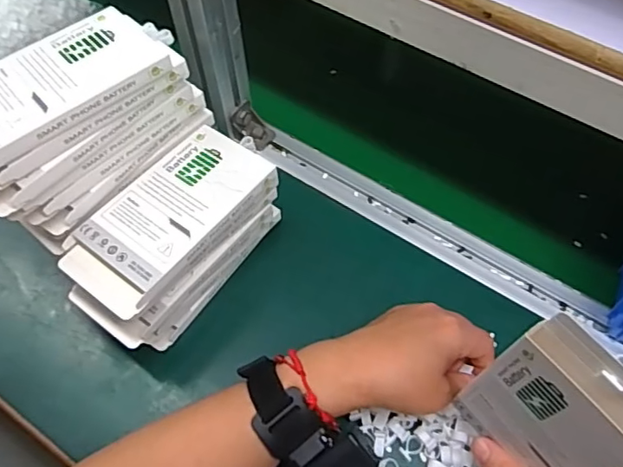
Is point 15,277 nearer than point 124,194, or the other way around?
point 124,194

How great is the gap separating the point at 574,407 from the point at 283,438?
174mm

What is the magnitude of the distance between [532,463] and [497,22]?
0.273 meters

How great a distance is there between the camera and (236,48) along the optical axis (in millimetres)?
498

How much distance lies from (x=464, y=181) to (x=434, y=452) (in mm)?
348

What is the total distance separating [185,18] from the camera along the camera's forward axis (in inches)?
17.97

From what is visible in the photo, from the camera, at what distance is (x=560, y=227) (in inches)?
21.75

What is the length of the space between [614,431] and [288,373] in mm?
189

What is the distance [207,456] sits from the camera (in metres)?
0.345

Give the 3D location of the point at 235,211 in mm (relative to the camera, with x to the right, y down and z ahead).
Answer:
(-55, -17, 410)

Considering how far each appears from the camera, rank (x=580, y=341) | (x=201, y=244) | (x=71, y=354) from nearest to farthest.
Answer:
(x=580, y=341) → (x=201, y=244) → (x=71, y=354)

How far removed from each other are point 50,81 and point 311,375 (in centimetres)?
25.3

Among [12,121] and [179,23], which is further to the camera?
[179,23]

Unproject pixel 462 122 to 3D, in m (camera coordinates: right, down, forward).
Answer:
(0.184, -0.136, 0.651)

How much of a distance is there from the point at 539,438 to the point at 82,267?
31.9cm

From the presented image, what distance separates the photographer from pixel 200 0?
431 millimetres

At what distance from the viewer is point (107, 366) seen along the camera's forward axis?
0.446m

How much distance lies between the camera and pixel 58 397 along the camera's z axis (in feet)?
1.422

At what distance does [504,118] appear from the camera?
0.608 m

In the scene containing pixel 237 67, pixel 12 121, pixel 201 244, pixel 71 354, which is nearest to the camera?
pixel 12 121

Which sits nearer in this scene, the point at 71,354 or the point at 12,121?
the point at 12,121

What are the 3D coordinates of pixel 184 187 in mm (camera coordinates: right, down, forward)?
(-94, -35, 418)

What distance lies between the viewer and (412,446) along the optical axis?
40.6cm
